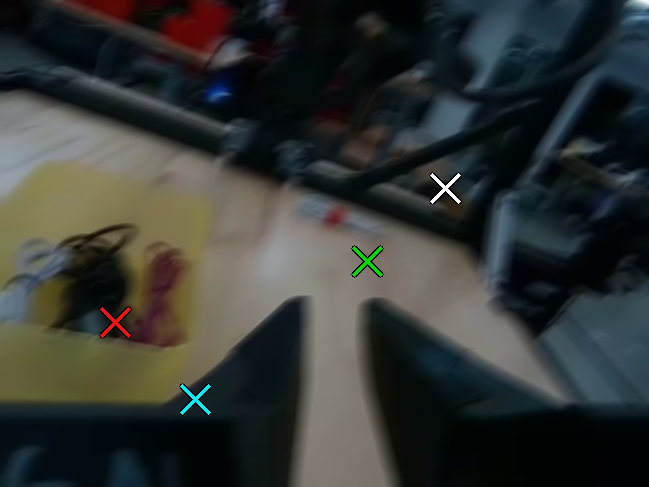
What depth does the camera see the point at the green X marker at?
~537 mm
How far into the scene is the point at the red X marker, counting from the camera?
~269 mm
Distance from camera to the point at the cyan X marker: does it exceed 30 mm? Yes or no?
yes
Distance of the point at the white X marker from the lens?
~3266 mm
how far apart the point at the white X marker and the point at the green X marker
~2885 mm
